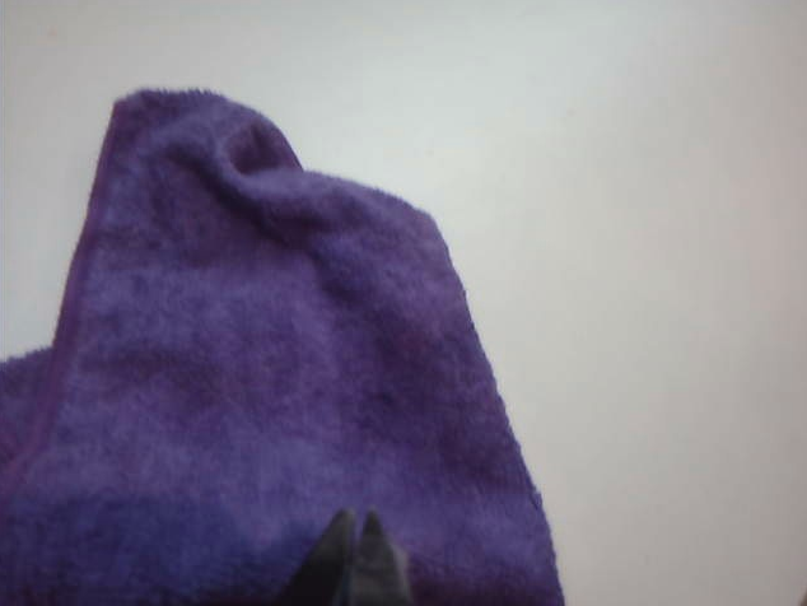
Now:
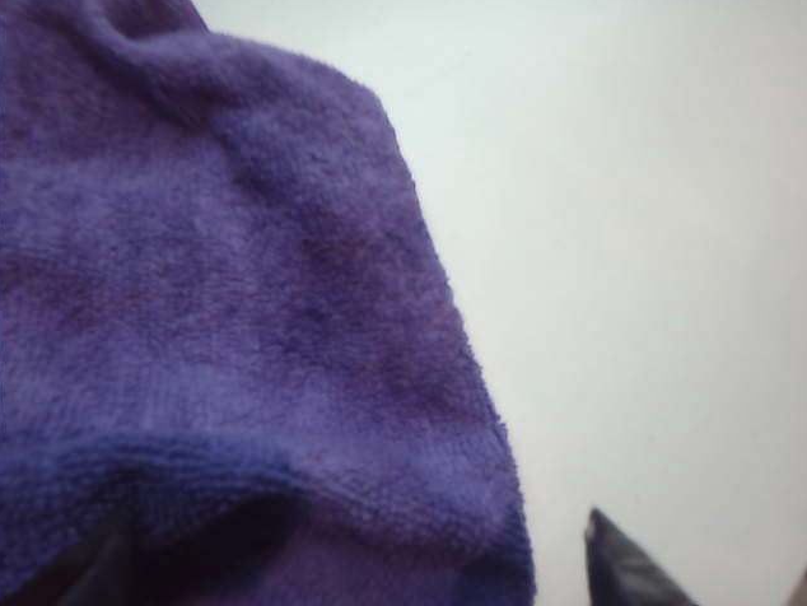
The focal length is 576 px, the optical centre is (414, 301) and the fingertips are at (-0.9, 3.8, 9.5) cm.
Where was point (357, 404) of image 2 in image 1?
[419, 473]
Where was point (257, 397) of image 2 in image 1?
[340, 466]
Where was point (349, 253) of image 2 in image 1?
[415, 350]
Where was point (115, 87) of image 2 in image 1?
[230, 211]
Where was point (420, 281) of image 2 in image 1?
[472, 374]
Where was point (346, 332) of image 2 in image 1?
[411, 414]
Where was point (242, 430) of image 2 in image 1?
[333, 496]
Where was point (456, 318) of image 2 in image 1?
[500, 405]
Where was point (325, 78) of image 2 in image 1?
[396, 209]
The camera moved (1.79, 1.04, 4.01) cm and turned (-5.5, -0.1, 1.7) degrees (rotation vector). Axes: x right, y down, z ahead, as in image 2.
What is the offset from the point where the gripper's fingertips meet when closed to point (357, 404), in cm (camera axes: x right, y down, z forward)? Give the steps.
In image 1: (419, 473)
Lens distortion: small
Corrected for the turn = (419, 473) rotated by (5.5, 0.1, -1.7) degrees = (424, 414)
Parallax in x = 424 - 357 = 67 px
Pixels from centre = 424 - 414 = 10 px
Depth = (focal length * move right - pixels from centre * move ahead) / parallax = (576 * 1.79 - 10 * 4.01) / 67 = (1031.04 - 40.1) / 67 = 990.94 / 67 = 14.8 cm
Right of the camera = (x - centre x) * depth / focal length = (357 - 414) * 14.8 / 576 = -1.5 cm
Down from the camera = (y - centre y) * depth / focal length = (404 - 301) * 14.8 / 576 = 2.6 cm
Offset = (right, down, depth) - fingertips = (-1.5, 2.6, 14.8) - (-0.9, 3.8, 9.5) = (-0.6, -1.2, 5.3) cm
Would the fingertips close on that exact spot? no
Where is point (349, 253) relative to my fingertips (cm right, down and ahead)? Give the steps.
In image 1: (415, 350)
Lens distortion: small
Corrected for the turn = (415, 350) rotated by (5.5, 0.1, -1.7) degrees = (417, 295)
Parallax in x = 417 - 349 = 68 px
Pixels from centre = 417 - 414 = 3 px
Depth = (focal length * move right - pixels from centre * move ahead) / parallax = (576 * 1.79 - 3 * 4.01) / 68 = (1031.04 - 12.03) / 68 = 1019.01 / 68 = 15.0 cm
Right of the camera = (x - centre x) * depth / focal length = (349 - 414) * 15.0 / 576 = -1.7 cm
Down from the camera = (y - centre y) * depth / focal length = (253 - 301) * 15.0 / 576 = -1.2 cm
Offset = (right, down, depth) - fingertips = (-1.7, -1.2, 15.0) - (-0.9, 3.8, 9.5) = (-0.8, -5.0, 5.5) cm
Would the fingertips close on that exact spot? no
